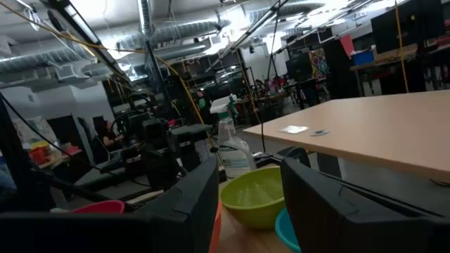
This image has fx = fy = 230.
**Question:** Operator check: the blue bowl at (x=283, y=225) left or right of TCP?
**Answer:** right

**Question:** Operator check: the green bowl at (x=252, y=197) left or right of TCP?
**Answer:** right

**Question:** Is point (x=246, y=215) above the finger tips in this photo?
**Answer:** no

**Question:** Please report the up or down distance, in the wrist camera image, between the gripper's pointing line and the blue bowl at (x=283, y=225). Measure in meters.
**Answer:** down 0.214 m

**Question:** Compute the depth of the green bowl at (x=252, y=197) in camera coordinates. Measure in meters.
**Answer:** 0.522 m

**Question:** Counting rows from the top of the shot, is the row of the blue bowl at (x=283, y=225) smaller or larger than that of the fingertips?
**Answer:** larger

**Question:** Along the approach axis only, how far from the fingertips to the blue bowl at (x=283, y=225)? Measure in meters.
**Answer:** 0.185 m

